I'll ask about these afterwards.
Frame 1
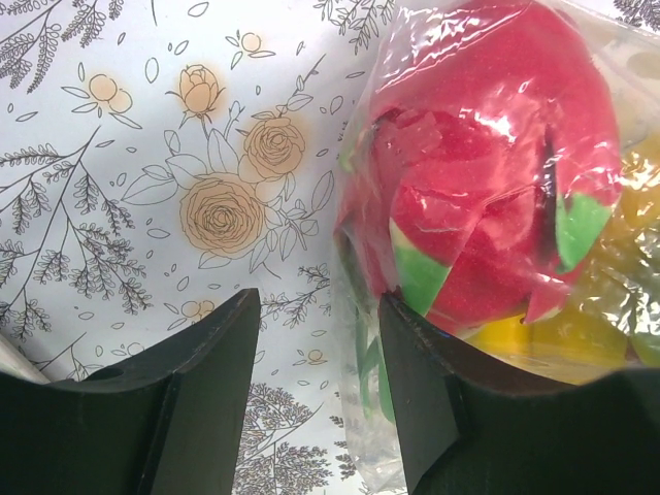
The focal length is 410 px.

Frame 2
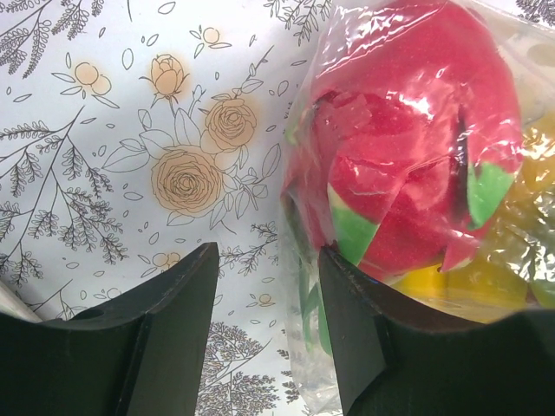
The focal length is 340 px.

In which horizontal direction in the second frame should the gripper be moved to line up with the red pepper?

right

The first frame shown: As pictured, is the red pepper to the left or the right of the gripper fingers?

right

